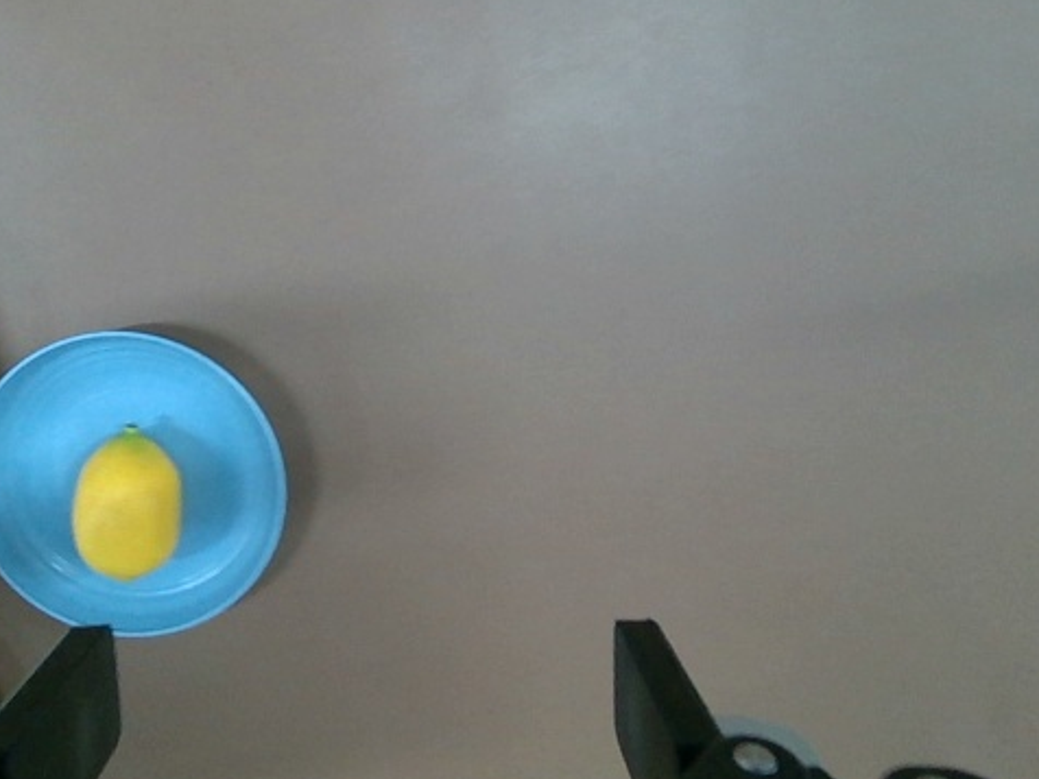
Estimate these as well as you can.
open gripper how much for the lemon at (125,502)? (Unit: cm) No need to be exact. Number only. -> 6
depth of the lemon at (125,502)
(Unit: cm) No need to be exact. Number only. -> 48
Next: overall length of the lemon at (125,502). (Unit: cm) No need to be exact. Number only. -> 9
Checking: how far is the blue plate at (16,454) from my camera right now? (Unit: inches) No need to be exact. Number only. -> 21
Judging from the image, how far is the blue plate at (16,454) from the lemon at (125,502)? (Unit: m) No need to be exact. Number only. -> 0.10
